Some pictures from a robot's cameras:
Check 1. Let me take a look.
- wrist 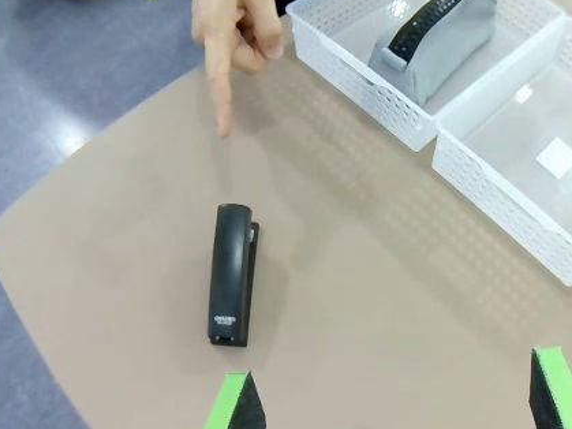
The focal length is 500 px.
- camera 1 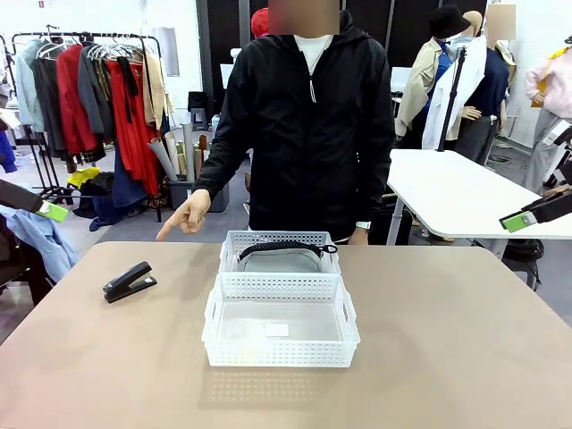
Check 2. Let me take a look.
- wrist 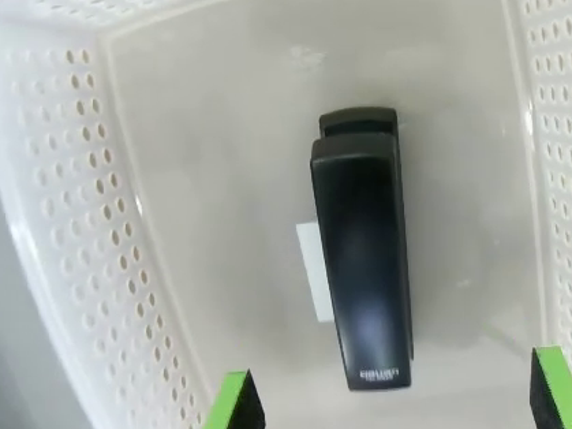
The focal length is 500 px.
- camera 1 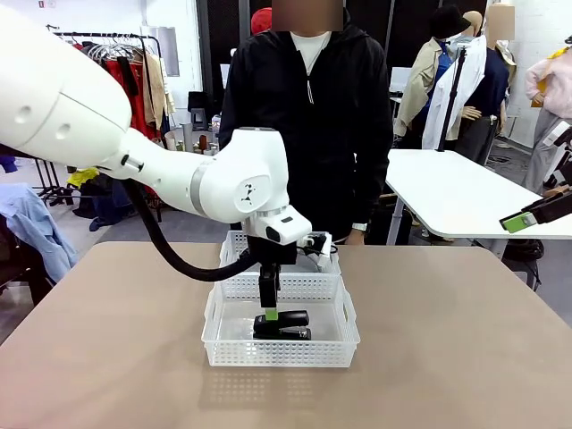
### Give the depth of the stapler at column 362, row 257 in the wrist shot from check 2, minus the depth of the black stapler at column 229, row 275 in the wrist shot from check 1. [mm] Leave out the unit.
-218

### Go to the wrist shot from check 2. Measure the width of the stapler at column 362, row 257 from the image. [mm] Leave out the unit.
30

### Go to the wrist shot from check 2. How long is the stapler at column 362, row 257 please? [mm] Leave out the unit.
116

